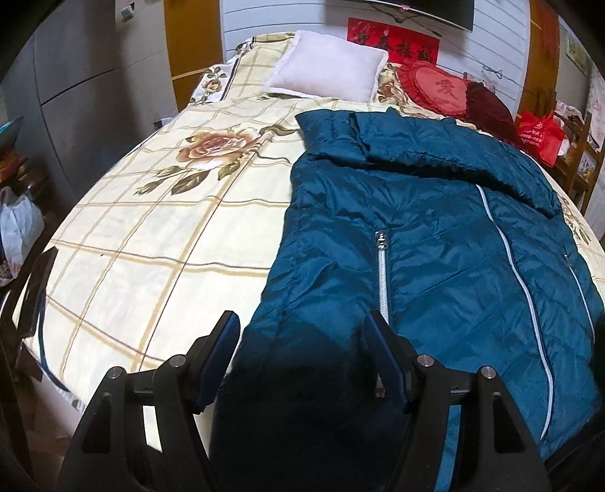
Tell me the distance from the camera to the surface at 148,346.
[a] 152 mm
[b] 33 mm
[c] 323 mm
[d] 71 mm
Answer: [a] 152 mm
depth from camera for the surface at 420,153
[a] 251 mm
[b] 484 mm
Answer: [a] 251 mm
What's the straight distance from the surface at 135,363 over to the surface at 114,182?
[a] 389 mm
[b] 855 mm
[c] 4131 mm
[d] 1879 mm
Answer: [a] 389 mm
